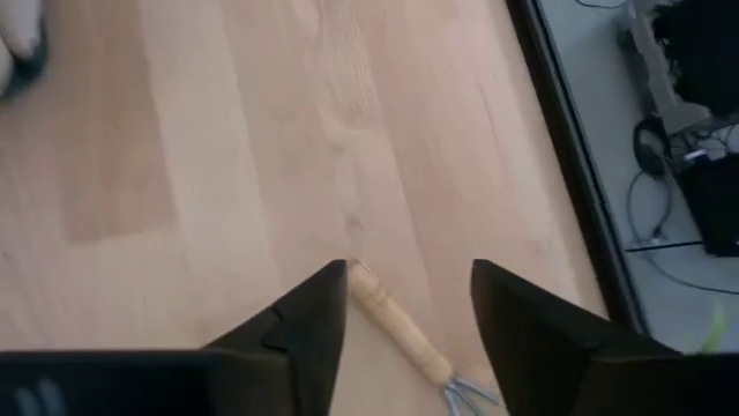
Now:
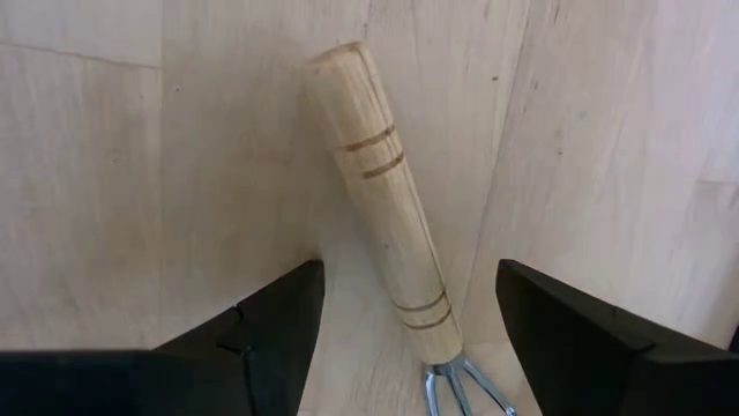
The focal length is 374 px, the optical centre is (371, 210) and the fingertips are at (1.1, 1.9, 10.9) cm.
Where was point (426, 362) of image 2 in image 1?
[436, 381]
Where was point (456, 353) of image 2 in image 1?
[450, 371]
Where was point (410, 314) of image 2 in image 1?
[417, 359]
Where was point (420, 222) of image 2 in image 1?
[408, 318]
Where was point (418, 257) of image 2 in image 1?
[412, 333]
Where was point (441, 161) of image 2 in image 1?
[406, 294]
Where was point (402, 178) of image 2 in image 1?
[395, 304]
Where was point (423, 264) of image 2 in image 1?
[418, 332]
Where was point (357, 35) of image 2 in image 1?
[354, 256]
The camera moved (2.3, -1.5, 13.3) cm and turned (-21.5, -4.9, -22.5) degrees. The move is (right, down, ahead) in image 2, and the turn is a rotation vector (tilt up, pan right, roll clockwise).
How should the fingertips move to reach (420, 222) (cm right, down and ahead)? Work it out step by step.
Same point in image 1: (408, 318)
Lens distortion: small
Without the rotation = (408, 318) rotated by (21.5, 4.9, 22.5) degrees = (422, 190)
Parallax in y = 190 - 222 = -32 px
Pixels from centre = 190 - 210 = -20 px
Depth = (focal length * move down - pixels from centre * move ahead) / parallax = (374 * (-1.5) - (-20) * 13.3) / (-32) = (-561 - (-266)) / (-32) = -295 / (-32) = 9.2 cm
Right of the camera = (x - centre x) * depth / focal length = (420 - 371) * 9.2 / 374 = 1.2 cm
Down from the camera = (y - centre y) * depth / focal length = (222 - 210) * 9.2 / 374 = 0.3 cm
From the fingertips = (right, down, depth) - fingertips = (1.2, 0.3, 9.2) - (1.1, 1.9, 10.9) = (0.1, -1.6, -1.7) cm
If I closed now, would that point be between the fingertips? no
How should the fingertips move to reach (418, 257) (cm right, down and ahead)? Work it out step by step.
Same point in image 1: (412, 333)
Lens distortion: small
Without the rotation = (412, 333) rotated by (21.5, 4.9, 22.5) degrees = (420, 204)
Parallax in y = 204 - 257 = -53 px
Pixels from centre = 204 - 210 = -6 px
Depth = (focal length * move down - pixels from centre * move ahead) / parallax = (374 * (-1.5) - (-6) * 13.3) / (-53) = (-561 - (-79.8)) / (-53) = -481.2 / (-53) = 9.1 cm
Right of the camera = (x - centre x) * depth / focal length = (418 - 371) * 9.1 / 374 = 1.1 cm
Down from the camera = (y - centre y) * depth / focal length = (257 - 210) * 9.1 / 374 = 1.1 cm
From the fingertips = (right, down, depth) - fingertips = (1.1, 1.1, 9.1) - (1.1, 1.9, 10.9) = (0.0, -0.8, -1.8) cm
If I closed now, would that point be between the fingertips? maybe
